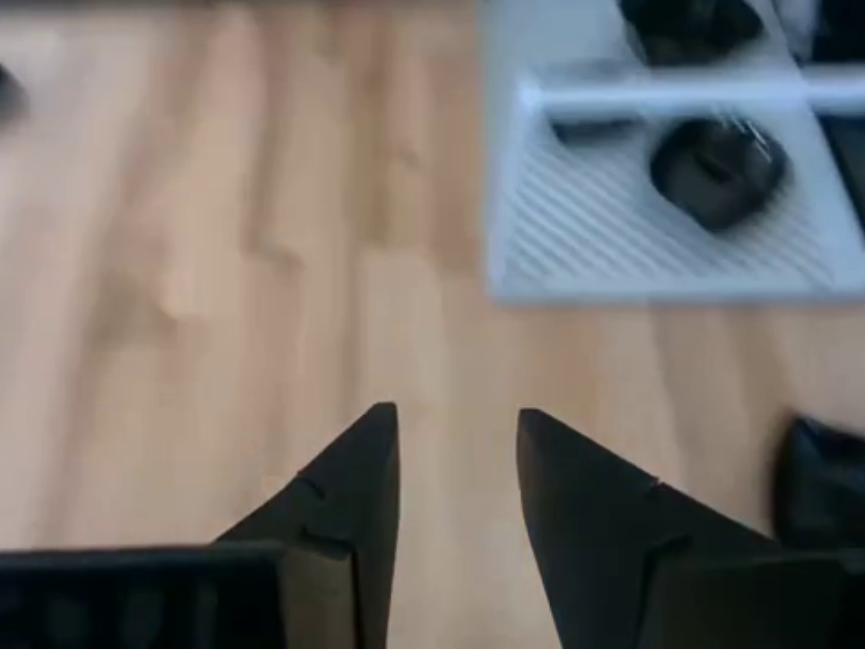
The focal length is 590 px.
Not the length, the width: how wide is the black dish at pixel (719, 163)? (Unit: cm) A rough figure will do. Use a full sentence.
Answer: For the black dish at pixel (719, 163), the width is 7 cm.
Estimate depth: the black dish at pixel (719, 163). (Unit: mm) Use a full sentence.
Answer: Seen from the camera, the black dish at pixel (719, 163) lies at a depth of 365 mm.
